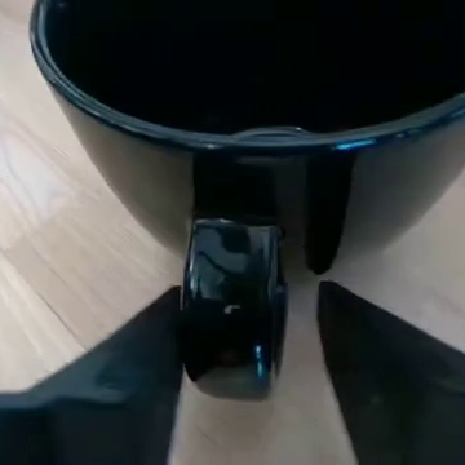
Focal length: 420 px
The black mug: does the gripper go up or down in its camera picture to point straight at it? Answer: Up.
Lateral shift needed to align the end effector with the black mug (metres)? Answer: 0.017 m to the right.
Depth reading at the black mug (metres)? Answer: 0.170 m.
